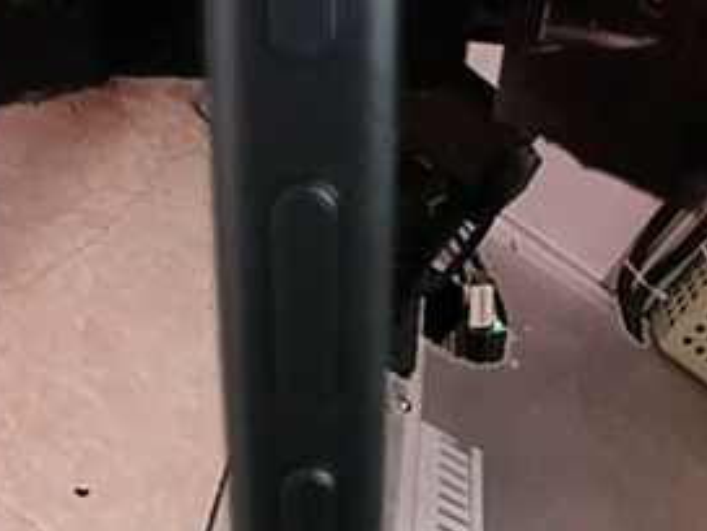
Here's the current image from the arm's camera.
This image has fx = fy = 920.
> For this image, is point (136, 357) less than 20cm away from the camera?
no
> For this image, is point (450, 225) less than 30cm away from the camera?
no
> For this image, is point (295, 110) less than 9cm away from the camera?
yes
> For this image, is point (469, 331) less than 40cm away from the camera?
no
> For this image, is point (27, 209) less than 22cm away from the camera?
no
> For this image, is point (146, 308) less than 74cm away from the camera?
yes
